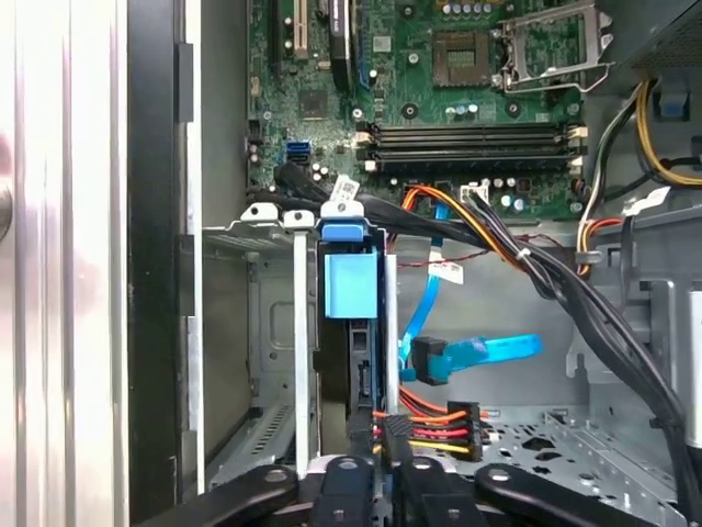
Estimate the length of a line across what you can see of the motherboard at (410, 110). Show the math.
Real span ≈ 24.0 cm
Edge pixels: (249, 110), (580, 110)
Apparent span = 580 − 249 = 331 px
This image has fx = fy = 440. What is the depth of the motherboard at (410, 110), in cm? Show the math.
Depth = focal length × real span ÷ apparent span = 440 × 24.0 ÷ 331 = 31.9 cm
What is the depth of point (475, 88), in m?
0.32
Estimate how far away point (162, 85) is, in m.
0.17
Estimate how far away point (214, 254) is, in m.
0.26
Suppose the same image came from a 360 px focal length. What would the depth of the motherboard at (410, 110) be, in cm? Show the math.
Depth = focal length × real span ÷ apparent span = 360 × 24.0 ÷ 331 = 26.1 cm
